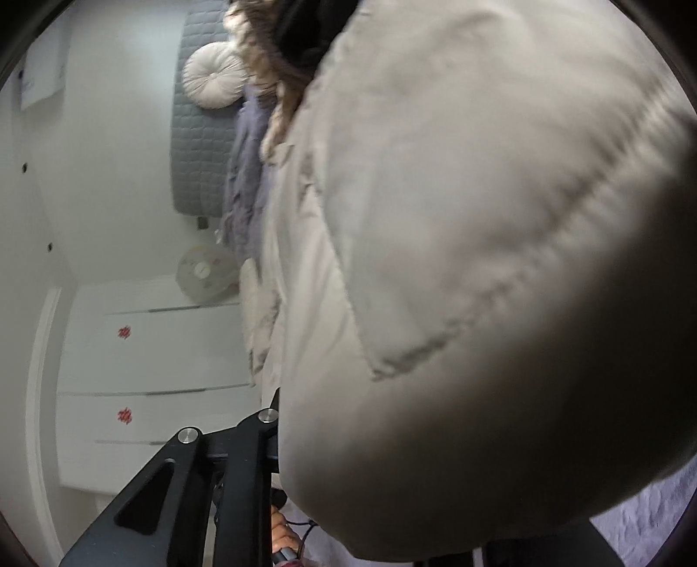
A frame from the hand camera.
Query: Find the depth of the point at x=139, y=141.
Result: 108 cm
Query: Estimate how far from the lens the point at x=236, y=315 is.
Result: 202 cm
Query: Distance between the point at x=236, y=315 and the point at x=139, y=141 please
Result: 153 cm
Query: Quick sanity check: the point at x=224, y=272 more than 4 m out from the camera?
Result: no
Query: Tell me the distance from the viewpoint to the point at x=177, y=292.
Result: 200 cm
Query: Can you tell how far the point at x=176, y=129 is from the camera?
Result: 104 cm
